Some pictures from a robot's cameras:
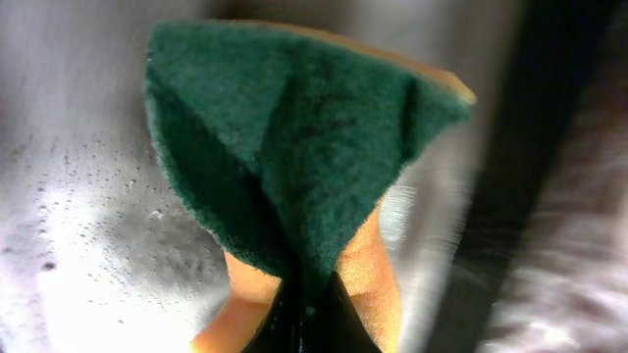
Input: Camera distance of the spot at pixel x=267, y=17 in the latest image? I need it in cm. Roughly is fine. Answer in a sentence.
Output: The spot at pixel x=267, y=17 in the latest image has a depth from the camera of 10 centimeters.
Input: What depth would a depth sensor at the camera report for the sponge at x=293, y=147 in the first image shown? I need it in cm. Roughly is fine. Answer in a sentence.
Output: In camera coordinates, the sponge at x=293, y=147 in the first image shown has a depth of 9 centimeters.
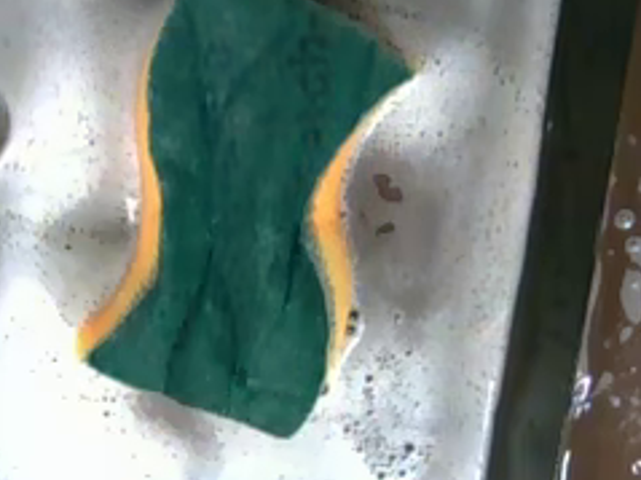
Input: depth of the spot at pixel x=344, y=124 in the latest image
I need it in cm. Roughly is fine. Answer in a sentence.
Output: From where the picture was taken, the spot at pixel x=344, y=124 in the latest image is about 23 centimeters away.
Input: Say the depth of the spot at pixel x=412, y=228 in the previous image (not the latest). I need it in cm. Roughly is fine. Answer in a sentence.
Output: From the lens, the spot at pixel x=412, y=228 in the previous image (not the latest) is about 13 centimeters away.
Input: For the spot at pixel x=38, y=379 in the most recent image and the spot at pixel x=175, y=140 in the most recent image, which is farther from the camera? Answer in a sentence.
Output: Between the spot at pixel x=38, y=379 in the most recent image and the spot at pixel x=175, y=140 in the most recent image, the one lying at greater depth is the spot at pixel x=38, y=379 in the most recent image.
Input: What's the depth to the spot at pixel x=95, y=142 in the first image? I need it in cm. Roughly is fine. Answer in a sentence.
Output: The estimated depth of the spot at pixel x=95, y=142 in the first image from the camera is 10 centimeters.
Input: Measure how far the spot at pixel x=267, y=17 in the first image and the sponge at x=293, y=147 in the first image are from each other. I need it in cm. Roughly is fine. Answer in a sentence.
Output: From the spot at pixel x=267, y=17 in the first image to the sponge at x=293, y=147 in the first image it is 4 centimeters.
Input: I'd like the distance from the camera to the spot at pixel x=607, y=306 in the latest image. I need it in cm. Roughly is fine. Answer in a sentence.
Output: In camera coordinates, the spot at pixel x=607, y=306 in the latest image has a depth of 28 centimeters.
